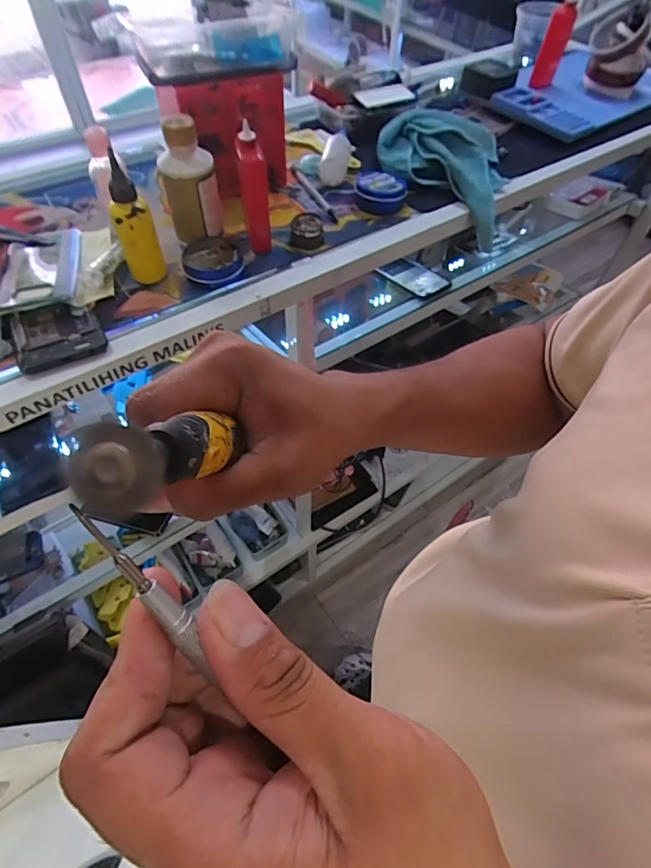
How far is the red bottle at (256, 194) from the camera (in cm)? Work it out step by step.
Edges: (245, 119), (262, 254)
Real size ~ 14.1 cm
Size in pixels = sqrt((262 - 245)**2 + (254 - 119)**2) = 136 px
Focal length ~ 460 px
Depth = focal length * real size / size in pixels = 460 * 14.1 / 136 = 47.7 cm
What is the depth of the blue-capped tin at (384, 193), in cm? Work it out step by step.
Edges: (354, 193), (407, 193)
Real size ~ 6.7 cm
Size in pixels = 407 - 354 = 53 px
Depth = focal length * real size / size in pixels = 460 * 6.7 / 53 = 58.2 cm
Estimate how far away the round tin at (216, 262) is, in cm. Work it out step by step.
Edges: (181, 262), (243, 262)
Real size ~ 6.6 cm
Size in pixels = 243 - 181 = 62 px
Depth = focal length * real size / size in pixels = 460 * 6.6 / 62 = 49.0 cm
